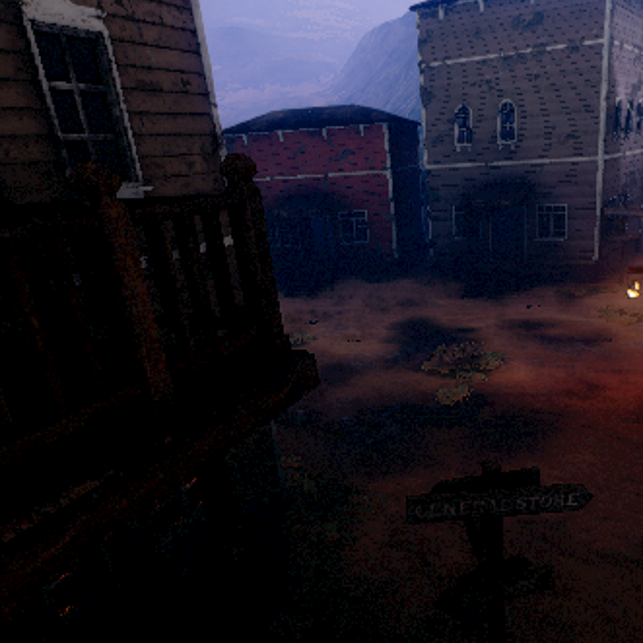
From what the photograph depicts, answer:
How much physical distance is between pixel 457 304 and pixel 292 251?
424 inches

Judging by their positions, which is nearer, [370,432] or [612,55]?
[370,432]

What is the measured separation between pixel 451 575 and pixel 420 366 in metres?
9.82

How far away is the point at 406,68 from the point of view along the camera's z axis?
8580 centimetres

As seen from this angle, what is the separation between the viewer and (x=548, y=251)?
26.8 metres

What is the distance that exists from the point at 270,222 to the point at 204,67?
81.3ft

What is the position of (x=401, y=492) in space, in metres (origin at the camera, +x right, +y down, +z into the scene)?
(1.51, 3.25, 11.42)

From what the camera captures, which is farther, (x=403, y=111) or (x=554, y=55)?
(x=403, y=111)

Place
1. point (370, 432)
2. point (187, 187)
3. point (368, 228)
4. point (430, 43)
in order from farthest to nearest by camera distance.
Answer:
point (368, 228), point (430, 43), point (370, 432), point (187, 187)

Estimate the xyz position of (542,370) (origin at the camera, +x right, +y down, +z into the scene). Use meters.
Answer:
(6.25, 1.33, 16.82)

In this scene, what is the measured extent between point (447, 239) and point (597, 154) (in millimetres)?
7660

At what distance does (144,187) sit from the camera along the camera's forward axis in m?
7.33

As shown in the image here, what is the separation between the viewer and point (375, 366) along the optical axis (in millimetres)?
18696

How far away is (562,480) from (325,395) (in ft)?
24.8

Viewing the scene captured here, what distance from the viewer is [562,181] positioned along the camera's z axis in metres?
25.8

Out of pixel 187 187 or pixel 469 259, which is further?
pixel 469 259

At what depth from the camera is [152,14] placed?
766cm

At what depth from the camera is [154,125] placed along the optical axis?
7.62m

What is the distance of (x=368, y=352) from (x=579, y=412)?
308 inches

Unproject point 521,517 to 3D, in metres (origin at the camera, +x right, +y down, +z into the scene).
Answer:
(3.44, 3.36, 9.96)

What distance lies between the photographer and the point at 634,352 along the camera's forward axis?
17.3 metres

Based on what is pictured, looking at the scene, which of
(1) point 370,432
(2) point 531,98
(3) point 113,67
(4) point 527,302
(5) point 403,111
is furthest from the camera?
(5) point 403,111

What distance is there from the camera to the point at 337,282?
3077 cm
